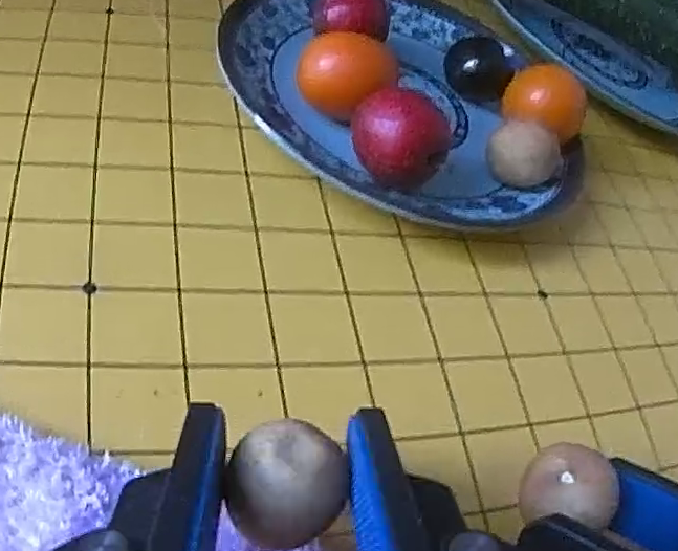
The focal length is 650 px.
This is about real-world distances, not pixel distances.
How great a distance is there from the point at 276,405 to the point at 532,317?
0.302 feet

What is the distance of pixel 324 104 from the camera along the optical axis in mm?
206

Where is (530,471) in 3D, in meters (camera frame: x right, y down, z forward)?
(0.046, 0.046, 0.142)

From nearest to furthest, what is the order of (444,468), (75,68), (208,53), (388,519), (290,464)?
(388,519), (290,464), (444,468), (75,68), (208,53)

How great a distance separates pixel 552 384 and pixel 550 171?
0.08 m

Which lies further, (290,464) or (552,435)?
(552,435)

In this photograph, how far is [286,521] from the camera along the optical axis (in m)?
0.11

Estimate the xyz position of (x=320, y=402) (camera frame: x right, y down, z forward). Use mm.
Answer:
(-5, 32, 159)

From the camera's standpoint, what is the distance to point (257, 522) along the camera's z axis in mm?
107

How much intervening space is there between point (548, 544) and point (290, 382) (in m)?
0.07

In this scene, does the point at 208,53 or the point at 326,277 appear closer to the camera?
the point at 326,277

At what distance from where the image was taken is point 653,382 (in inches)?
7.93

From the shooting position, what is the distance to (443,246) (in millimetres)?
206

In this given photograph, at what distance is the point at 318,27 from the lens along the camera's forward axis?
0.761 feet

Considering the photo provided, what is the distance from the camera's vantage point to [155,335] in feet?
0.51

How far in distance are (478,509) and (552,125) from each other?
14.4 centimetres

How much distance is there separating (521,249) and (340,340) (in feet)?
0.27

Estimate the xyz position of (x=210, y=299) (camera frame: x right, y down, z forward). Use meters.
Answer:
(-0.034, 0.006, 0.166)

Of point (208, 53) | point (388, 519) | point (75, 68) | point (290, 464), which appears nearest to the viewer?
point (388, 519)

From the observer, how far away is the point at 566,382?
7.43 inches

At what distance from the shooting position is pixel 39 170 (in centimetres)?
17.3

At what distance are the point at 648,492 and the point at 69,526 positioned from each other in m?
0.13

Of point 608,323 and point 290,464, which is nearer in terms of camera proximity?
point 290,464
